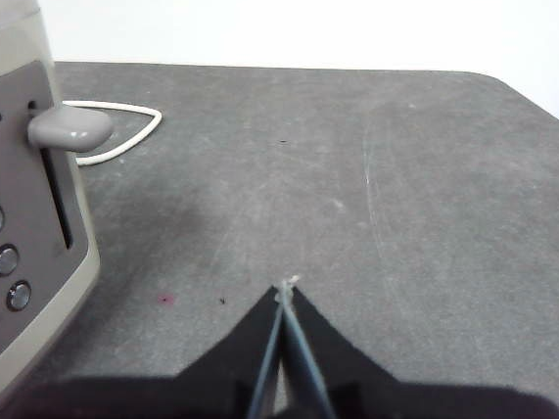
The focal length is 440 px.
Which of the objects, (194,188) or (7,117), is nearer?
(7,117)

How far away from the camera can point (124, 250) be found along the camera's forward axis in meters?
0.330

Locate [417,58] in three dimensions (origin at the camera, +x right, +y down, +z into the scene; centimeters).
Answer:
(22.9, -25.1, 72.9)

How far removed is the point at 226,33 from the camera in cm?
70.5

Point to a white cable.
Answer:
[138, 139]

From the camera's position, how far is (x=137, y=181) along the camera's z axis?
0.411 meters

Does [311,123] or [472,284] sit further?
[311,123]

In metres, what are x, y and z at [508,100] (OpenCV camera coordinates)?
(0.337, -0.161, 0.643)

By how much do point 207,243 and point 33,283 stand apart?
0.142 m

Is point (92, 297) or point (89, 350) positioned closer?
point (89, 350)

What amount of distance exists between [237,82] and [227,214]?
34.8cm

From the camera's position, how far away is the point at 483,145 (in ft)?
1.659

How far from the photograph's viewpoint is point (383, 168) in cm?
45.1

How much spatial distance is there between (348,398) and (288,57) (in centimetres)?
72.2

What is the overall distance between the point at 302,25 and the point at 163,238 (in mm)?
493

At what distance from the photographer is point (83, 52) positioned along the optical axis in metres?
0.712

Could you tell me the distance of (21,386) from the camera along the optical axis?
8.57 inches

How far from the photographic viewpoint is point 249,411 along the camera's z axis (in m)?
0.073
